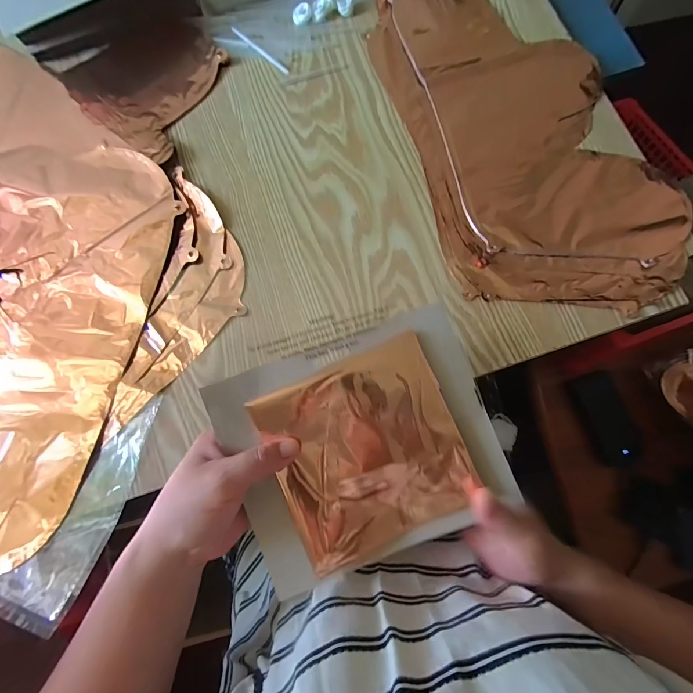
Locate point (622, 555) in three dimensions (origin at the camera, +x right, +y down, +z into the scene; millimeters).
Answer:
(472, 357, 617)

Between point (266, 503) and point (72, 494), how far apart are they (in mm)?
184

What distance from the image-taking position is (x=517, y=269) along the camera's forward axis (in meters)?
0.354

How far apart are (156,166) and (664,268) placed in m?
0.519

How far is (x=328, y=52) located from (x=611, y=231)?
37.2 cm

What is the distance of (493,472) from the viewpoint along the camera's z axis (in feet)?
0.878

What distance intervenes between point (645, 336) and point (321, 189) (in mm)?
533

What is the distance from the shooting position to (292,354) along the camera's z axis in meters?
0.262

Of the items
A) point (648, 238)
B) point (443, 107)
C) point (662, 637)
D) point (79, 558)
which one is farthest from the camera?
point (443, 107)

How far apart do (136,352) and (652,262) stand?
50.7cm

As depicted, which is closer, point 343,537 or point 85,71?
point 343,537

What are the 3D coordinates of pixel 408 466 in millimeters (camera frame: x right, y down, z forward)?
(46, 88, 266)

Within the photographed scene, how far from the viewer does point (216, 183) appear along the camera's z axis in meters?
0.382

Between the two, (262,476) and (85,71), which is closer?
(262,476)

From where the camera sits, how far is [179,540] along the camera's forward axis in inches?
8.91

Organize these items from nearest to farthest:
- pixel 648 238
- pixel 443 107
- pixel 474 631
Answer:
1. pixel 474 631
2. pixel 648 238
3. pixel 443 107

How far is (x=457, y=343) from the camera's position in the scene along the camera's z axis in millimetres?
281

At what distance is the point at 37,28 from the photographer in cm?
41.4

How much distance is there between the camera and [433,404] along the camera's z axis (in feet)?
0.888

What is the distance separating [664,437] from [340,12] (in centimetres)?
78.5

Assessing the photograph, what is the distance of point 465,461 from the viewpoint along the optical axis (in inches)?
10.48

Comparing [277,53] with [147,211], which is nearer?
[147,211]

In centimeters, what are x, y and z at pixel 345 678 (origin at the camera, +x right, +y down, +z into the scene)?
(-0.1, 17.6, 19.1)
